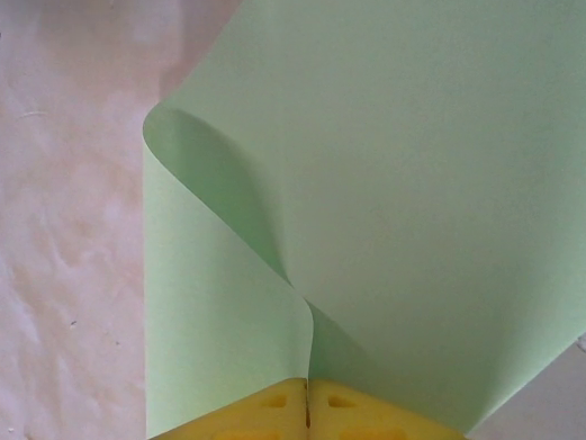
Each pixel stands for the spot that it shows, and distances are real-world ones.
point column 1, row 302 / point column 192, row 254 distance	7 centimeters
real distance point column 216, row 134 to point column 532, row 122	7 centimeters
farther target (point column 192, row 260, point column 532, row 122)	point column 192, row 260
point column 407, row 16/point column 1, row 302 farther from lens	point column 1, row 302
